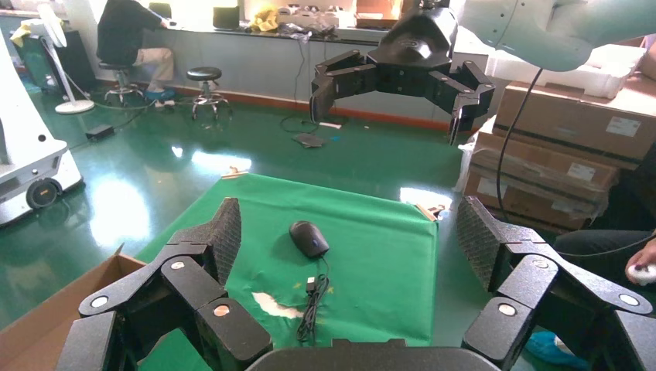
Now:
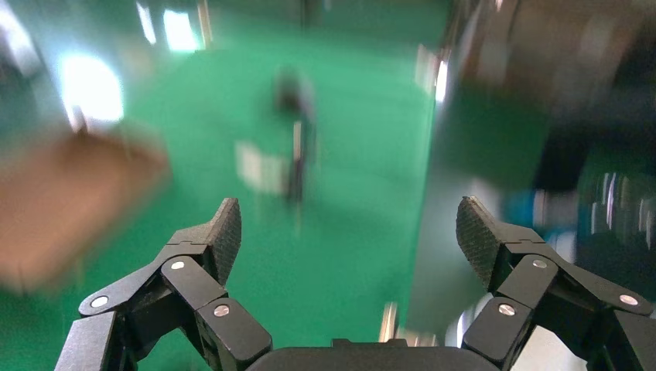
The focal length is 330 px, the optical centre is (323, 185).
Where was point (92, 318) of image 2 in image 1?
on the gripper
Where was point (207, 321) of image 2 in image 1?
on the gripper
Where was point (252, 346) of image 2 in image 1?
on the gripper
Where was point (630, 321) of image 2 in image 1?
on the gripper
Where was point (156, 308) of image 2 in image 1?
on the gripper
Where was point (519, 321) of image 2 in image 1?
on the gripper
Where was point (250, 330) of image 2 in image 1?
on the gripper
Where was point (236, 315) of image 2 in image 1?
on the gripper
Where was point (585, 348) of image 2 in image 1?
on the gripper
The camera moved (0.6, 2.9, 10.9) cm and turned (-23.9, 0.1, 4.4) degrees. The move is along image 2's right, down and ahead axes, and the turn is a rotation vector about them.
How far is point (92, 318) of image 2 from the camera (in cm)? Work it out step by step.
Match in image 1: it moves with the camera, so can't triangulate
Depth by eye ≈ 8.5 cm
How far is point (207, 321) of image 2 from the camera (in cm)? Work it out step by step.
Match in image 1: it moves with the camera, so can't triangulate
Depth by eye ≈ 8.3 cm
